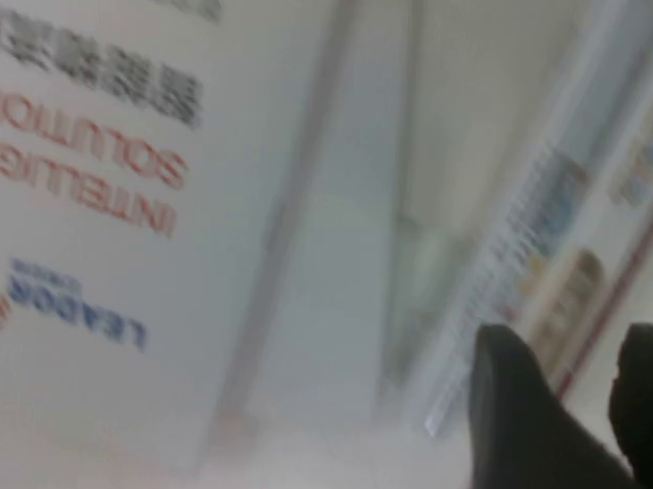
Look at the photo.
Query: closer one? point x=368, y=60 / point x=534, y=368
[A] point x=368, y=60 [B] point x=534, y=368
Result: B
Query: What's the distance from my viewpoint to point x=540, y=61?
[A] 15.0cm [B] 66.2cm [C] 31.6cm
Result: A
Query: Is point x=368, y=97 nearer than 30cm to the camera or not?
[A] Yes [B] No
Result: A
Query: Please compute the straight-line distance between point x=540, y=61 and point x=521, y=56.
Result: 0.5cm
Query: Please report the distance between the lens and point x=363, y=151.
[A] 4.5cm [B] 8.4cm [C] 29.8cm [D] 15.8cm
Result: D
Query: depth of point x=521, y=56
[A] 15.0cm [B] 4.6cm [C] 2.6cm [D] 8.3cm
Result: A
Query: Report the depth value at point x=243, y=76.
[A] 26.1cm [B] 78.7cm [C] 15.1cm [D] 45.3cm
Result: C
